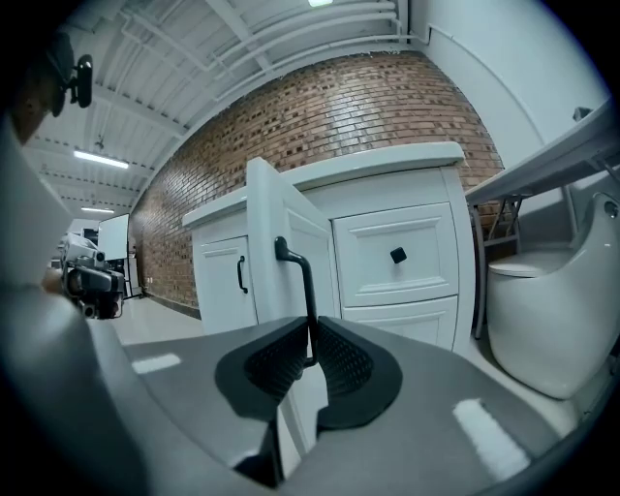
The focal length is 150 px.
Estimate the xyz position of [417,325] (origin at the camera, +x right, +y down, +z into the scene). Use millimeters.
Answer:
(244, 184, 271)

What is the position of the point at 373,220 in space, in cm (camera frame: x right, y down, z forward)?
(13.5, -5.5, 30.2)

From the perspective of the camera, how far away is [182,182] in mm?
1437

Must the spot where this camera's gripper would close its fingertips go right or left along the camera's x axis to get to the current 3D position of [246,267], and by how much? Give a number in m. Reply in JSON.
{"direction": "left", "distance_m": 0.201}

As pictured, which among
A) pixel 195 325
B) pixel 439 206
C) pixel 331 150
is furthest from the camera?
pixel 195 325

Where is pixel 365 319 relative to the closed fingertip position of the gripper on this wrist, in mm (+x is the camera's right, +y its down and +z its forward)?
(133, 119, 203)

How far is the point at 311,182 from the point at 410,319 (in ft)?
1.31

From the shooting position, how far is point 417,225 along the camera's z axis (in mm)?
268

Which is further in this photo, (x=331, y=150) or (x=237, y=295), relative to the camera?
(x=331, y=150)

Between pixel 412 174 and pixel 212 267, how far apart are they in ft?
2.29

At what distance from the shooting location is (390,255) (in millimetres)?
287

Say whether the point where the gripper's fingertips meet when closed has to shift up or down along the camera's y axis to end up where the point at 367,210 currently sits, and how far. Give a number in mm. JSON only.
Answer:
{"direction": "up", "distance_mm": 131}

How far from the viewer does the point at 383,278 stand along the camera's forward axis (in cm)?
29.4

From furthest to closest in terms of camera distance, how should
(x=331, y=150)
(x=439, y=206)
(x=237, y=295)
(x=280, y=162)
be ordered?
(x=280, y=162)
(x=331, y=150)
(x=237, y=295)
(x=439, y=206)

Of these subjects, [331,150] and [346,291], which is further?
[331,150]

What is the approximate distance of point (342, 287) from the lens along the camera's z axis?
1.067 ft

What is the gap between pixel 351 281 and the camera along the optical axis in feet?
1.05

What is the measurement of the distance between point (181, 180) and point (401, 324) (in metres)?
2.46

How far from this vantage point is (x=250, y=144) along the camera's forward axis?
3.432 feet

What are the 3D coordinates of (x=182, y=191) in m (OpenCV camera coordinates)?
(-1.609, -0.676, 1.417)

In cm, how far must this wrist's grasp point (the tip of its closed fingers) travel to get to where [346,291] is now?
23.8

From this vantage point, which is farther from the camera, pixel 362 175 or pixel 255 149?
pixel 255 149

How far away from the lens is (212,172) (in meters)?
1.21

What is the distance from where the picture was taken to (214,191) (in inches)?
46.56

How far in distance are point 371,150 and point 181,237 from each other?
199.2cm

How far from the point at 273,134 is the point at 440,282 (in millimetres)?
1316

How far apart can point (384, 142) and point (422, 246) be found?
0.74 m
